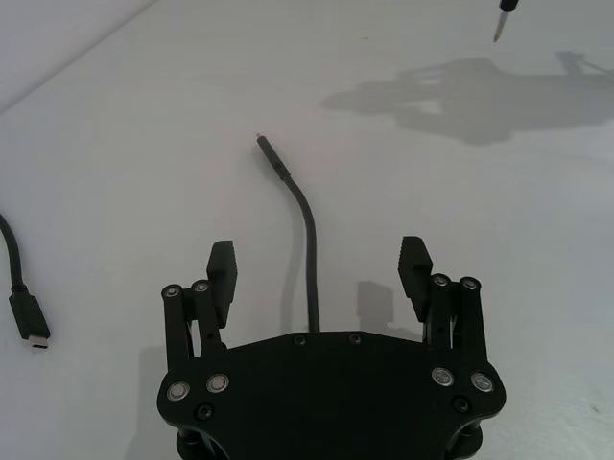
Estimate how far from the lens the spot at (378, 92) is. Report lengths in cm. -> ~28.7 cm
What's the length of the vector from the spot at (94, 158) to the spot at (567, 206), in cm? -> ~31.9 cm
How far is the spot at (444, 122) from where the picture was taken, in cm? -> ~26.1 cm
Which is the more distant of the spot at (280, 114) and the spot at (392, 318)? -> the spot at (280, 114)
Compute the depth of the spot at (94, 158) in camera coordinates. Report lengths in cm. -> ~28.4 cm
what is the distance from camera to the spot at (487, 121) minus the distance to the spot at (567, 206)
Report lengths in cm. -> ~4.5 cm
Determine the distance from the spot at (378, 92) to the spot at (487, 121). Report lengths in cm. -> ~8.2 cm
